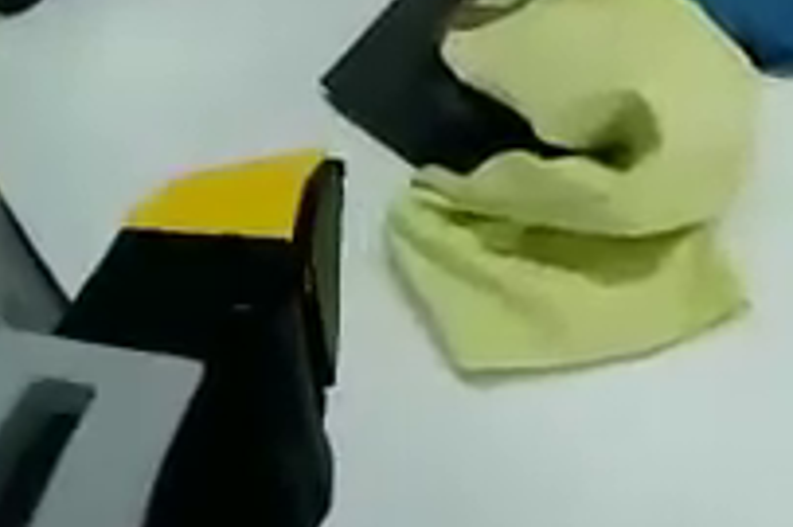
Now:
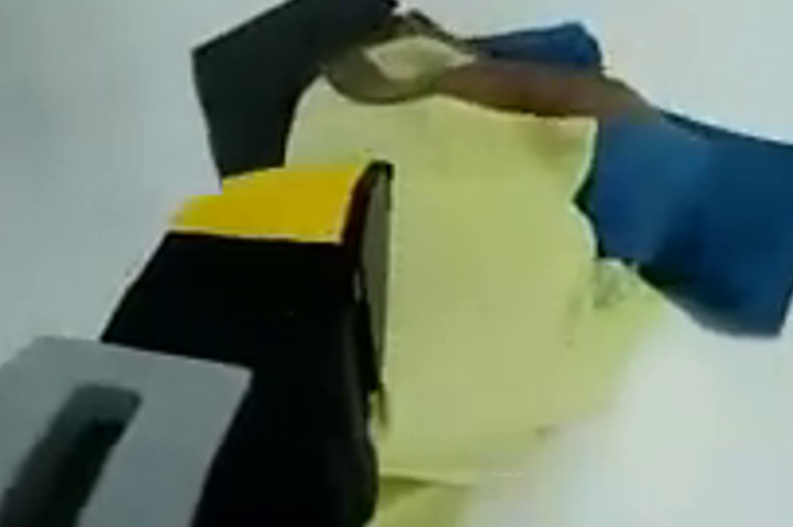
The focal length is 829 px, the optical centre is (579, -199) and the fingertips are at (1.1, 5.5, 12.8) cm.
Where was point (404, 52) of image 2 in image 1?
out of view
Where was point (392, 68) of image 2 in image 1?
[499, 1]
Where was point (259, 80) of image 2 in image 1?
[385, 74]
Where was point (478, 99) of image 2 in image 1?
out of view
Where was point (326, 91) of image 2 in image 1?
[457, 35]
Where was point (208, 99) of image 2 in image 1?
[347, 109]
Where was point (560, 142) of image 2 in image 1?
out of view
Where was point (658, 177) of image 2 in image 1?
out of view
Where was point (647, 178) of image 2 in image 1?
out of view
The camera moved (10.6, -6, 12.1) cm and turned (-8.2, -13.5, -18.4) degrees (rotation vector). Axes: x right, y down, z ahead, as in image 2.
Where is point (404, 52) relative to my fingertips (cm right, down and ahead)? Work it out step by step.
Same point in image 1: out of view, so can't triangulate
Depth ≈ 30.4 cm
Right of the camera ≈ -6.8 cm
Down from the camera ≈ 9.7 cm
From the fingertips = (right, down, depth) - fingertips = (-6.8, 9.7, 30.4) - (1.1, 5.5, 12.8) = (-7.9, 4.2, 17.6) cm
Between the fingers? no
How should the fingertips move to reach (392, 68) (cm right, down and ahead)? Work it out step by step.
Same point in image 1: (499, 1)
Lens distortion: significant, but it mostly cancels in the depth
Corrected for the turn = (499, 1) rotated by (8.2, 13.5, 18.4) degrees = (653, -124)
Parallax in x = 653 - 392 = 261 px
Pixels from centre = 653 - 579 = 74 px
Depth = (focal length × move right - pixels from centre × move ahead) / parallax = (829 × 10.6 - 74 × 12.1) / 261 = (8787.4 - 895.4) / 261 = 7892 / 261 = 30.2 cm
Right of the camera ≈ -7.2 cm
Down from the camera ≈ 10.3 cm
From the fingertips = (right, down, depth) - fingertips = (-7.2, 10.3, 30.2) - (1.1, 5.5, 12.8) = (-8.3, 4.8, 17.4) cm
Between the fingers? no
